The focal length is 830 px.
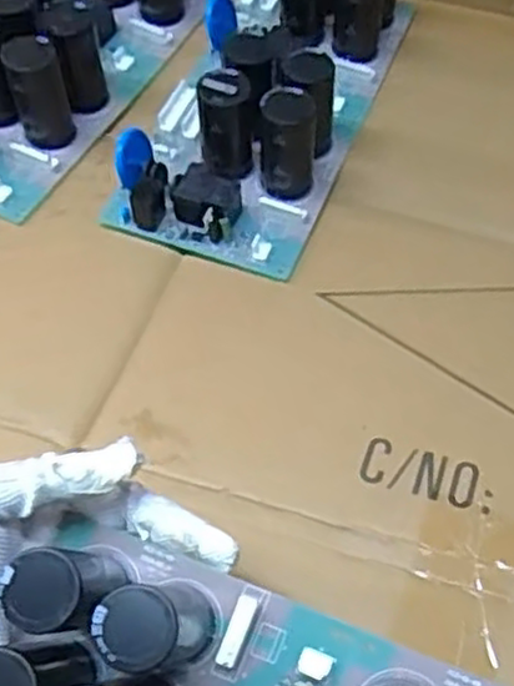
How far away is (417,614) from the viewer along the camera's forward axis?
357mm

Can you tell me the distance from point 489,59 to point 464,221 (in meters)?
0.143

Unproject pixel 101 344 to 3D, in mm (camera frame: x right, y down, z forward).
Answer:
(-80, 3, 452)

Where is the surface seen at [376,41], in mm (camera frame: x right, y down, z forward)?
(81, -193, 587)

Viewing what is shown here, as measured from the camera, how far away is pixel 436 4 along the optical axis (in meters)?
0.607

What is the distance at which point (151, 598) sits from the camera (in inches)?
10.72

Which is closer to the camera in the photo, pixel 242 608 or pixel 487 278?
pixel 242 608

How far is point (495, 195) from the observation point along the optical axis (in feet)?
1.698

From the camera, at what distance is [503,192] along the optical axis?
517 millimetres

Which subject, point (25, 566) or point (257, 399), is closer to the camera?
point (25, 566)

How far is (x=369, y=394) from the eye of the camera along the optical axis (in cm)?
42.7

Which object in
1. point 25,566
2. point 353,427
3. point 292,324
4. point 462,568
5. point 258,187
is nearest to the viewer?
point 25,566

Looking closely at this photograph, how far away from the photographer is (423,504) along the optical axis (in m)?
0.385

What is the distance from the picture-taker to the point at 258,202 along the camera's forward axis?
0.504 meters

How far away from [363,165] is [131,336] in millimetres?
182

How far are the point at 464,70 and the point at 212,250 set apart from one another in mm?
227

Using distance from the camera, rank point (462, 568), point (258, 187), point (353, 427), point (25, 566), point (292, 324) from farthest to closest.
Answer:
1. point (258, 187)
2. point (292, 324)
3. point (353, 427)
4. point (462, 568)
5. point (25, 566)

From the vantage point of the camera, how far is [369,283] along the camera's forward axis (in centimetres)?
47.4

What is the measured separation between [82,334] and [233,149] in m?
0.136

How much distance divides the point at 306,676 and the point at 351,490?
10.7 centimetres

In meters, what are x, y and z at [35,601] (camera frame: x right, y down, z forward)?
(-0.075, 0.088, 0.281)

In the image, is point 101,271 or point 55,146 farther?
point 55,146

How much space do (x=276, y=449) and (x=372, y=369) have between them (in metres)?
0.070
